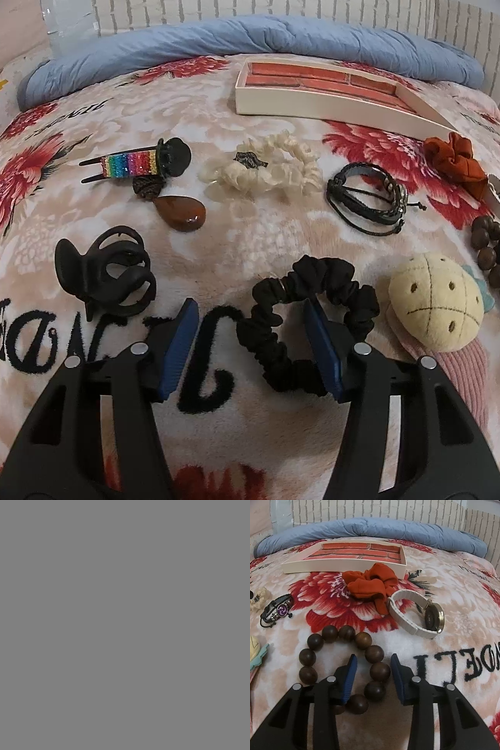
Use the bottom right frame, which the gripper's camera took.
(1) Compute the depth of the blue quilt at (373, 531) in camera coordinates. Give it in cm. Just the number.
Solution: 56.0
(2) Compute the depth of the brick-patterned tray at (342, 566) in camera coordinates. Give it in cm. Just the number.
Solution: 22.4
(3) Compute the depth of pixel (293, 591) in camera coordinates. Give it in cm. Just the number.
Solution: 18.7
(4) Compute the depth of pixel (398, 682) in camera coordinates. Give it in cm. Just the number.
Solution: 7.9
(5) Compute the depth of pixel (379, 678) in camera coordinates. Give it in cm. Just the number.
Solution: 9.8
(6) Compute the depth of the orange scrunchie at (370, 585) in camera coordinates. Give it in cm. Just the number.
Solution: 15.0
